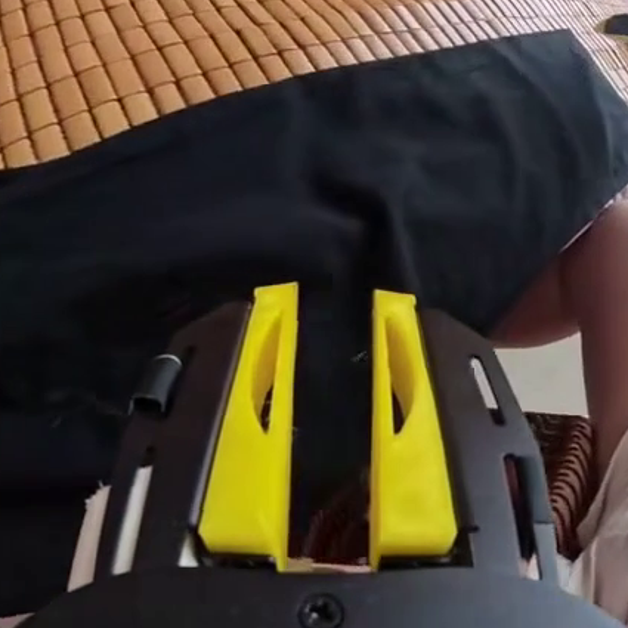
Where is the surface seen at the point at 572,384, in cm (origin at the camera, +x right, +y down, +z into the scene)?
(84.0, 24.3, 119.6)

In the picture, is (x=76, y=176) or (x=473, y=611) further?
(x=76, y=176)

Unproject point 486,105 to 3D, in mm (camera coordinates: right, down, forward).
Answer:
(194, -233, 408)

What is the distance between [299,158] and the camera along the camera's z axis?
1.096 feet

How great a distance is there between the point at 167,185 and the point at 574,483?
48.4 centimetres

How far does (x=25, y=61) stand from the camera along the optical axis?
0.978ft

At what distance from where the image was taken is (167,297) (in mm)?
287

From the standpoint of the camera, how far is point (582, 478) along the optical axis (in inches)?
14.82

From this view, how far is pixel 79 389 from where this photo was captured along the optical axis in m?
0.26

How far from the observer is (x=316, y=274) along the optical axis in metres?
0.32

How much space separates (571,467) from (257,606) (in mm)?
451

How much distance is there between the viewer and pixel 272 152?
33.0 centimetres

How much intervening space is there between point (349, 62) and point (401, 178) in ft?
0.51

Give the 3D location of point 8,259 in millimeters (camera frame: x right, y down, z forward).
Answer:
(-218, -35, 250)

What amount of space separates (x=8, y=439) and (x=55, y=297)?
4.08 inches

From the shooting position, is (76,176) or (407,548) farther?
(76,176)

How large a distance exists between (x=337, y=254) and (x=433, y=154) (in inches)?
5.89

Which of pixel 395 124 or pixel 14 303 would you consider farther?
pixel 395 124

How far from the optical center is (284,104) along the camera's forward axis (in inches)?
13.55

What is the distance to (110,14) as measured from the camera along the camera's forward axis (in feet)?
1.10

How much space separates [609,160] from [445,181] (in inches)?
12.76

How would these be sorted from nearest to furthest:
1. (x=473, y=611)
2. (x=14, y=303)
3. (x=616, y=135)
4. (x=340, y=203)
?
(x=473, y=611) → (x=14, y=303) → (x=340, y=203) → (x=616, y=135)

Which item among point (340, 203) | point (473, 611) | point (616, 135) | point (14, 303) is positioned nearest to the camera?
point (473, 611)
